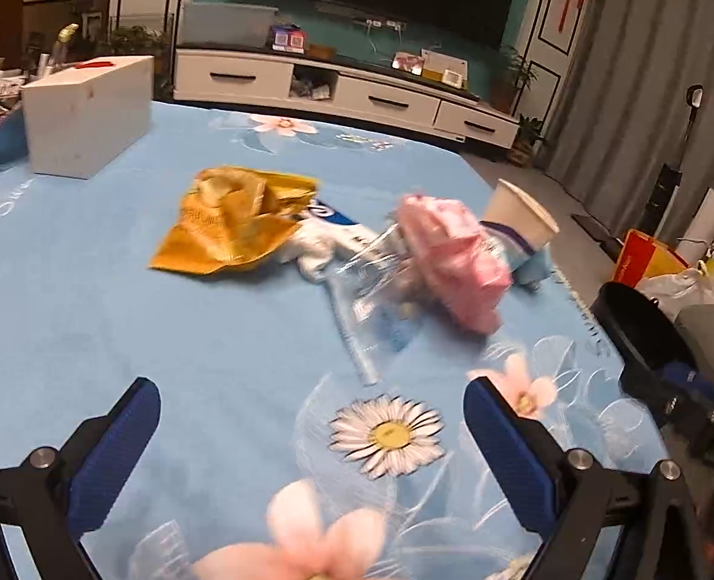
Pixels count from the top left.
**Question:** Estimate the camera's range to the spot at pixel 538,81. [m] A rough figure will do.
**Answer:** 2.1

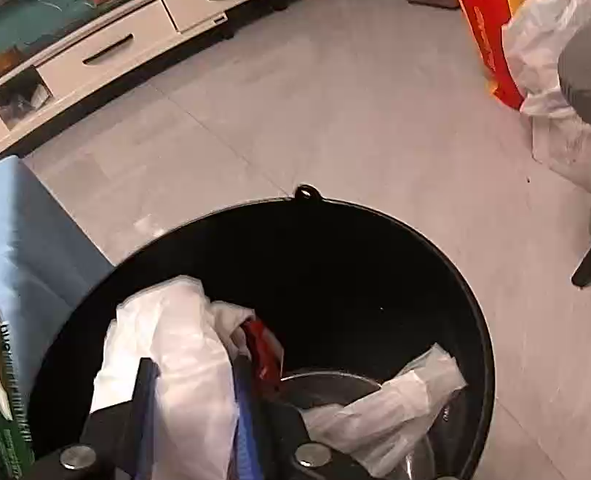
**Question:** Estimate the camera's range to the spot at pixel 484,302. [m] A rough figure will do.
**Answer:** 0.7

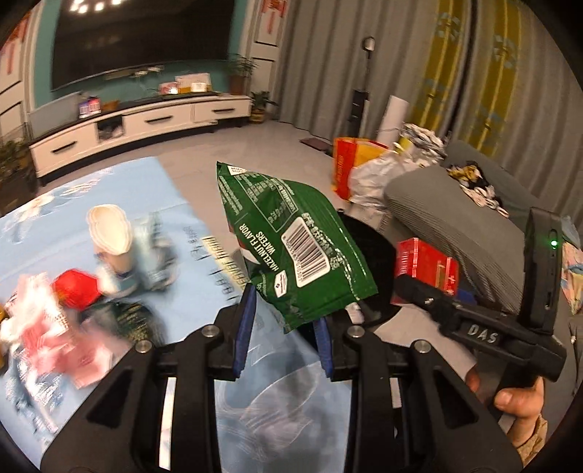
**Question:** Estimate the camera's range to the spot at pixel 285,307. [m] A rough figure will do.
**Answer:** 0.1

